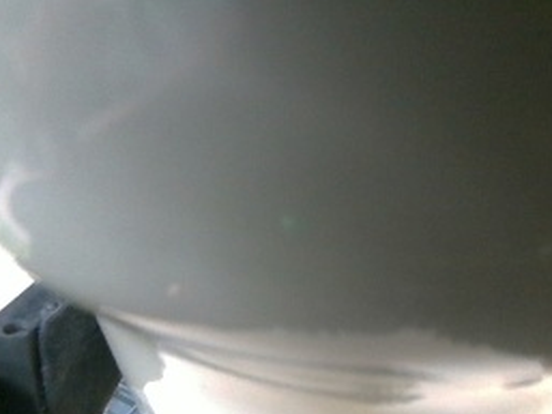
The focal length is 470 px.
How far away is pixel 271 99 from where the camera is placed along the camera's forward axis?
41 mm

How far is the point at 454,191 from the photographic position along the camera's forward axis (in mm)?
42

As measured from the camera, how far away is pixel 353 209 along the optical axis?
0.044 meters

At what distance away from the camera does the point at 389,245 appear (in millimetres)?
45

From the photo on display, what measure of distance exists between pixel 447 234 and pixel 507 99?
0.013 metres

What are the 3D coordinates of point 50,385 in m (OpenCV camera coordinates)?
(-0.033, 0.026, 0.069)

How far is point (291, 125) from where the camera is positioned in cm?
4.2

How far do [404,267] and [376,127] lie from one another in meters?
0.015

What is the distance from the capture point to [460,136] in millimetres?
40

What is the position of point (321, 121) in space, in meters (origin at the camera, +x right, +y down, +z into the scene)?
(0.004, -0.008, 0.041)

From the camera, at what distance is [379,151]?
41mm

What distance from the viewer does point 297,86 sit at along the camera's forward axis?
4.0 cm

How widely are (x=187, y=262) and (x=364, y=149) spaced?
22 millimetres

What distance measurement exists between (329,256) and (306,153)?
0.011 metres

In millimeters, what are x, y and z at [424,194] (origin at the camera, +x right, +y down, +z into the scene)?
(14, -1, 42)

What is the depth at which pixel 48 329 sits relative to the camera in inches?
2.70
